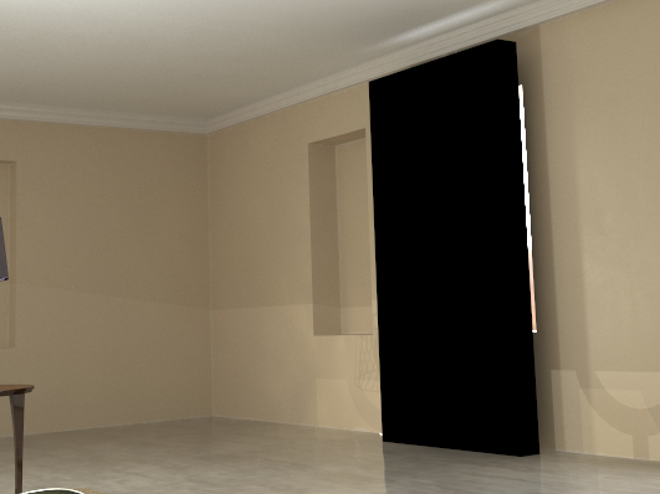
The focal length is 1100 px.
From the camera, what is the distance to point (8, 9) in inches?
224

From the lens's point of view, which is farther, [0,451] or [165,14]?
[0,451]

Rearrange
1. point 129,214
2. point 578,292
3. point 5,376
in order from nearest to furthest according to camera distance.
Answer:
point 578,292 → point 5,376 → point 129,214

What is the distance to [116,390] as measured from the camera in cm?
841

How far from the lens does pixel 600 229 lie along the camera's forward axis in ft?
17.8

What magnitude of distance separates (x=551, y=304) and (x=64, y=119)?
4.23 metres

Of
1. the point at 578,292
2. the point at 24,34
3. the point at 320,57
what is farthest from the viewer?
the point at 320,57

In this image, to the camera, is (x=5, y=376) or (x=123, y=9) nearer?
(x=123, y=9)

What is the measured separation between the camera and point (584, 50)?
551 cm

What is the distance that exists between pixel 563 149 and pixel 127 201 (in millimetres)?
4013

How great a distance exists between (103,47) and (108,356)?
2735 millimetres

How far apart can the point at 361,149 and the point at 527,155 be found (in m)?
1.91

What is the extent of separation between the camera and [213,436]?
729 cm

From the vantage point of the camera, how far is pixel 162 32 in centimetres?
623

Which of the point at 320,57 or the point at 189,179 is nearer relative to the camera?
the point at 320,57

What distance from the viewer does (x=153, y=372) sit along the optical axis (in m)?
8.58

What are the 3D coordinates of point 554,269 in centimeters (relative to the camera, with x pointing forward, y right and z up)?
(570, 117, -12)

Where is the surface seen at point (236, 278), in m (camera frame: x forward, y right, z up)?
(8.54, -0.71, -0.24)

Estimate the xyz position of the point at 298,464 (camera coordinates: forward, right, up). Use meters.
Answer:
(5.67, -0.15, -1.09)

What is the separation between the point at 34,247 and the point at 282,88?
2139mm

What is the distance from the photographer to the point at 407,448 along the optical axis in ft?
20.0

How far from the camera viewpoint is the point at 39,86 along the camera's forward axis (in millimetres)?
7550

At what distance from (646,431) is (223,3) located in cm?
300
